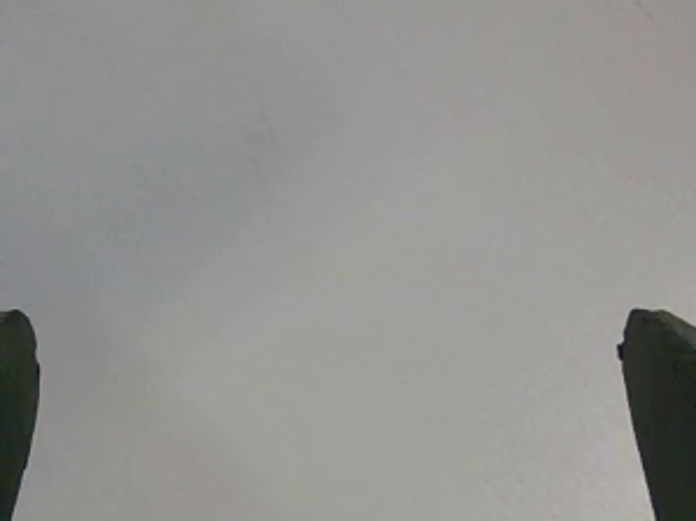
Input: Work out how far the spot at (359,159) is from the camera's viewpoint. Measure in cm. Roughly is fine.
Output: 25
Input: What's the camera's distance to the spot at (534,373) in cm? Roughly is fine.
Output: 26
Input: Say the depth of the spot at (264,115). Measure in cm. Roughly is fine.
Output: 25
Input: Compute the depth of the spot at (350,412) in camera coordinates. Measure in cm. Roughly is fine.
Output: 26
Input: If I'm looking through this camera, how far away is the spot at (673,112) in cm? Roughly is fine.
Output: 25
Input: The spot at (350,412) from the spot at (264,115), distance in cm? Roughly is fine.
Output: 8
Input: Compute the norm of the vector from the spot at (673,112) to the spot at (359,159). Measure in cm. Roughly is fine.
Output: 8
